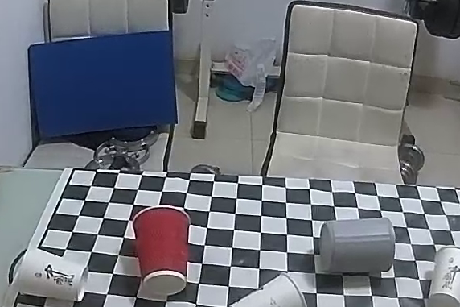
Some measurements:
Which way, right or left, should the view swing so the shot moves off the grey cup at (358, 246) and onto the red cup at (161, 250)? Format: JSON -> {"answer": "left"}
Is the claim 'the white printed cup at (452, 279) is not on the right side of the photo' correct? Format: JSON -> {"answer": "no"}
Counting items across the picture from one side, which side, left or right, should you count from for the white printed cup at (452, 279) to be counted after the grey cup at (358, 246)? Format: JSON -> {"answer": "left"}
